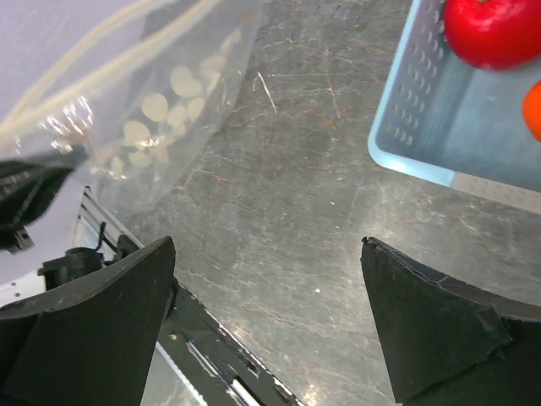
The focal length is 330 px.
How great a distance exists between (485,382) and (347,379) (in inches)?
11.95

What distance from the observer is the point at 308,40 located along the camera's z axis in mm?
385

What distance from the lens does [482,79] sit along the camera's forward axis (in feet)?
0.883

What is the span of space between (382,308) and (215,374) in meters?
0.402

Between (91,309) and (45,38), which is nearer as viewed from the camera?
(91,309)

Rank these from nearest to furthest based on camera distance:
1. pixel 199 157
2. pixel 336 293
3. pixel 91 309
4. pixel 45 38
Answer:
pixel 91 309, pixel 336 293, pixel 199 157, pixel 45 38

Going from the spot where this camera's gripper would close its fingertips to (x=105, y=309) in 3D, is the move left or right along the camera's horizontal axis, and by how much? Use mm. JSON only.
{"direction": "left", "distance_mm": 42}

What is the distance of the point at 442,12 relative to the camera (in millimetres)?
247

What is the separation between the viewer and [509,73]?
25.8 cm

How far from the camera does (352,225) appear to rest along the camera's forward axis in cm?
33.8

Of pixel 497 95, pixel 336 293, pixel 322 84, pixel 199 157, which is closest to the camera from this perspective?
pixel 497 95

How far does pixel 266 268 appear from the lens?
40.7 centimetres

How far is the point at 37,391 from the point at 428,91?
12.09 inches

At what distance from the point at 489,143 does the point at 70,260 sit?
1.698 ft

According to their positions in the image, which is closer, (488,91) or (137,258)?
(137,258)

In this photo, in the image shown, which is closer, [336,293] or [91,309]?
[91,309]

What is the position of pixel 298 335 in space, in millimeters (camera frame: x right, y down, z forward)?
(32, 149, 373)

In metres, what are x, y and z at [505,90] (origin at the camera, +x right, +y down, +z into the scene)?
(0.186, -0.090, 0.259)

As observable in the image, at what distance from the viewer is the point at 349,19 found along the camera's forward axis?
1.154 feet

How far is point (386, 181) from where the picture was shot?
318 millimetres

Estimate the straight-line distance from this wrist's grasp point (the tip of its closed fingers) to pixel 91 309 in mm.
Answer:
81

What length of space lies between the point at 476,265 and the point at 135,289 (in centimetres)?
26.8

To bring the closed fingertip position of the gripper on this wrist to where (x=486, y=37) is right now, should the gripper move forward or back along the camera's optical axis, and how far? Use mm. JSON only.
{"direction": "forward", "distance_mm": 68}

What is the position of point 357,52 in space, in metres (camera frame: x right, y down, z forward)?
(0.092, -0.159, 0.344)

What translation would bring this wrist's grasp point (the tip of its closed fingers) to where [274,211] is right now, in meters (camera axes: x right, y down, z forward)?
(0.007, -0.008, 0.255)

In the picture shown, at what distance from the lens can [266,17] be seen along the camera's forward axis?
0.427 metres

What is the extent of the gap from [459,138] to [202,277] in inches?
14.52
